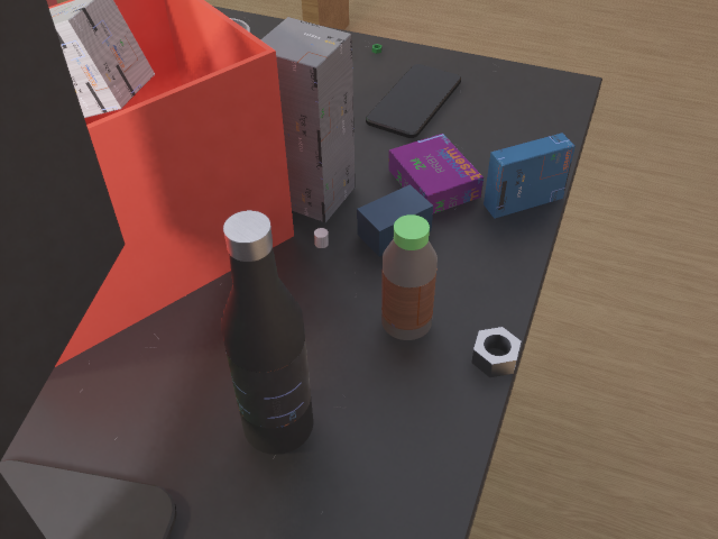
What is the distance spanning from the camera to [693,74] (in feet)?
7.779

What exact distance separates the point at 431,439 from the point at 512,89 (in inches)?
21.19

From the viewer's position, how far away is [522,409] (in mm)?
1547

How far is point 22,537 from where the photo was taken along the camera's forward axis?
485 millimetres

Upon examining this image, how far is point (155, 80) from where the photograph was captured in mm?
833

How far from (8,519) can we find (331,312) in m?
0.354

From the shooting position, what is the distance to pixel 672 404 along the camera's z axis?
155.0cm

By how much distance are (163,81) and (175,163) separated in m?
0.218

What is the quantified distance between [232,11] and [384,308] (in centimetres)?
64.9

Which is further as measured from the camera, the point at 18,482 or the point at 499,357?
the point at 499,357

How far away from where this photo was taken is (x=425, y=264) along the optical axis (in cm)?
66.1

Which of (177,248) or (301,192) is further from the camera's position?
(301,192)

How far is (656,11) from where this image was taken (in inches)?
103.95

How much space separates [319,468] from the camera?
0.632 m

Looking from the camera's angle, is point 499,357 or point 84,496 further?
point 499,357

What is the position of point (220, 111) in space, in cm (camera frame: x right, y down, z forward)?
(-11.9, -13.5, 66.2)

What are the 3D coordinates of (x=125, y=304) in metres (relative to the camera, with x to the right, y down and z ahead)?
(-0.218, 0.033, 0.719)
